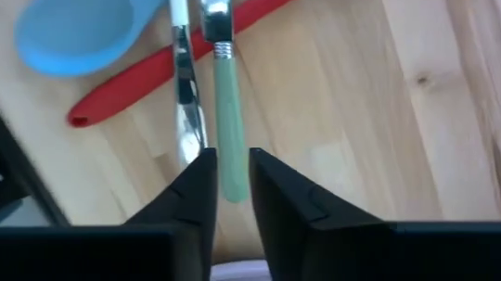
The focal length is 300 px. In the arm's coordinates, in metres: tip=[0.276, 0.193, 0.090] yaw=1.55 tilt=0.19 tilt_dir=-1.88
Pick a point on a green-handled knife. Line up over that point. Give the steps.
Green-handled knife: pixel (221, 87)
Going straight down, the gripper lands at: (252, 96)
Offset right in the picture: about -0.018 m
Offset up in the picture: about 0.011 m
Picture right, in the arm's axes = (cos(yaw), sin(yaw)) = (cos(1.55), sin(1.55)) = (0.021, 1.000)
Picture up, in the arm's axes = (-sin(yaw), cos(yaw)) = (-1.000, 0.021)
Move = offset right * picture right + offset up * picture up = -0.018 * (0.021, 1.000) + 0.011 * (-1.000, 0.021) = (-0.011, -0.018) m
New position = tip + move = (0.276, 0.193) + (-0.011, -0.018) = (0.265, 0.175) m
Length of the move = sqrt((-0.011)^2 + (-0.018)^2) = 0.021 m
Lined up before moving (within 0.02 m)? 0.021 >= 0.02, so no
